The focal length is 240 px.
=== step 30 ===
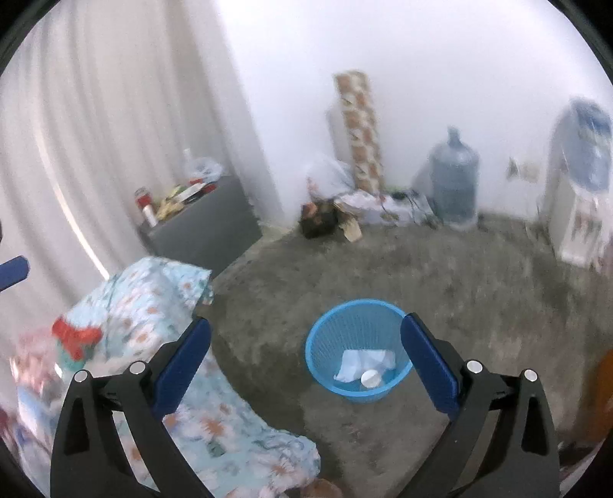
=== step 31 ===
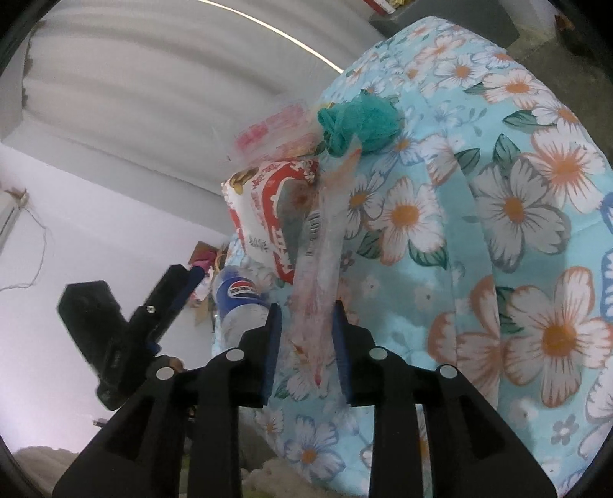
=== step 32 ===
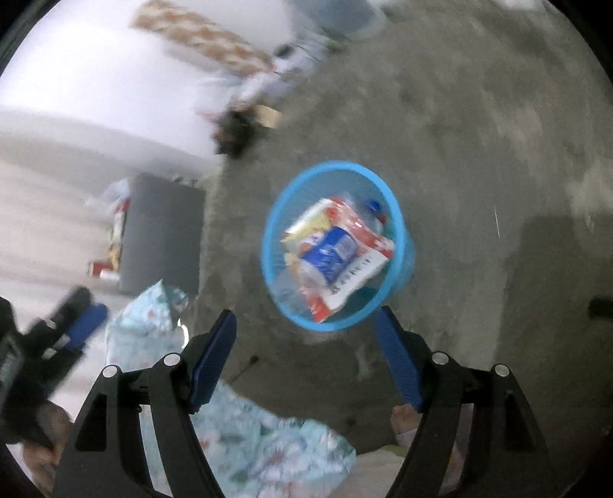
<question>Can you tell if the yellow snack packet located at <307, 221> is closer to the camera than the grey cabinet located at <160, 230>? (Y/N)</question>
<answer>Y</answer>
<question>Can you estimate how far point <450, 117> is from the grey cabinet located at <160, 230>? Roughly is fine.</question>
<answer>116 cm</answer>
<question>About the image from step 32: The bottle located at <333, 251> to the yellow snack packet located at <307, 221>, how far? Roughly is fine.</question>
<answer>8 cm</answer>
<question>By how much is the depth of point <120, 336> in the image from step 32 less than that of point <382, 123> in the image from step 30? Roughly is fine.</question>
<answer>78 cm</answer>
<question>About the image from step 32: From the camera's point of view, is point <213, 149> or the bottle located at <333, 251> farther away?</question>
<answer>Point <213, 149></answer>
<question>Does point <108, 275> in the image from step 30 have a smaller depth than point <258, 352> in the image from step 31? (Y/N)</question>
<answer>N</answer>
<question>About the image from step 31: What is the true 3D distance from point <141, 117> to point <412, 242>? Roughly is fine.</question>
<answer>146 cm</answer>
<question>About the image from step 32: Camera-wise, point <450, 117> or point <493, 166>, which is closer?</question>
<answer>Point <493, 166></answer>
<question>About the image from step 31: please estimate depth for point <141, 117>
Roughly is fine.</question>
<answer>92 cm</answer>
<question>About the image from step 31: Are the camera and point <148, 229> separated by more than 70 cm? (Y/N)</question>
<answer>Y</answer>
